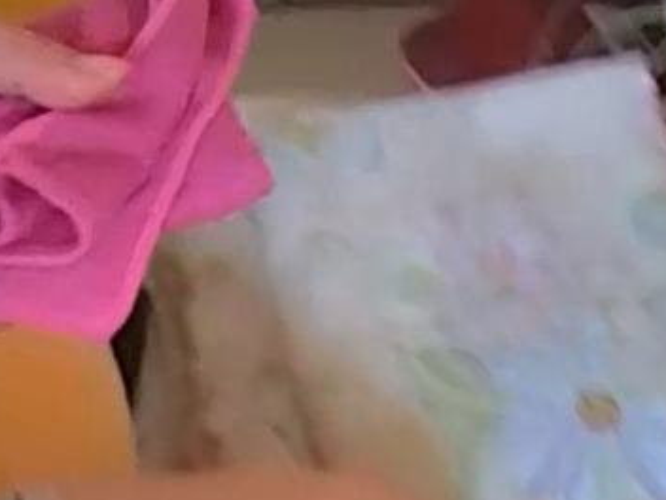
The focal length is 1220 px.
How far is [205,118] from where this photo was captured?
364 mm

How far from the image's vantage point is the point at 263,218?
71.5 centimetres

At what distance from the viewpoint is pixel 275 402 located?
2.228 ft

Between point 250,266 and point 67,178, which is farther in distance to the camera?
point 250,266

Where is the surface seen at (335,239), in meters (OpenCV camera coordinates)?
(0.001, -0.006, 0.683)

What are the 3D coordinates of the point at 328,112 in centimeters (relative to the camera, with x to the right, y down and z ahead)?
(-0.3, -8.2, 72.8)

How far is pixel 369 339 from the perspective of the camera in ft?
2.11

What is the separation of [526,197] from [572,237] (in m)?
0.04

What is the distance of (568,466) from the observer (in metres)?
0.58

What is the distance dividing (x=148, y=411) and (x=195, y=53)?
0.49 meters

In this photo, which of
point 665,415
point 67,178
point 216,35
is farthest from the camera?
point 665,415

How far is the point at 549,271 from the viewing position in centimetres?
65.2

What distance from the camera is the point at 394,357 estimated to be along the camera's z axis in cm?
63.1

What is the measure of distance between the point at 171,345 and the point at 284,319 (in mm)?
151

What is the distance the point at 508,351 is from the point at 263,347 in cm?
13.8

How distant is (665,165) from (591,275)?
8.7 centimetres

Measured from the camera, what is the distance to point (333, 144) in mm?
707

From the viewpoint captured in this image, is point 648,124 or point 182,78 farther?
point 648,124

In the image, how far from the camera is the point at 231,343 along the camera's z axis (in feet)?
2.31

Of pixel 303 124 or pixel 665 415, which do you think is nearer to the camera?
pixel 665 415

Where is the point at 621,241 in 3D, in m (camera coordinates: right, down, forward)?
(0.149, -0.005, 0.655)

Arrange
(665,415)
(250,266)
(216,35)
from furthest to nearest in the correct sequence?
(250,266) > (665,415) > (216,35)

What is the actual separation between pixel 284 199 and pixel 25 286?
37.1cm
